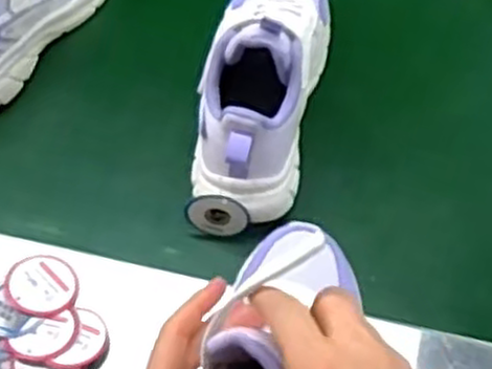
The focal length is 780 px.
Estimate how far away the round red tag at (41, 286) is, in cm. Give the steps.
Endpoints: (2, 285), (79, 285)
Physical span ~ 5.4 cm
Apparent span = 79 - 2 = 77 px
Depth = focal length * physical span / apparent span = 780 * 5.4 / 77 = 54.7 cm
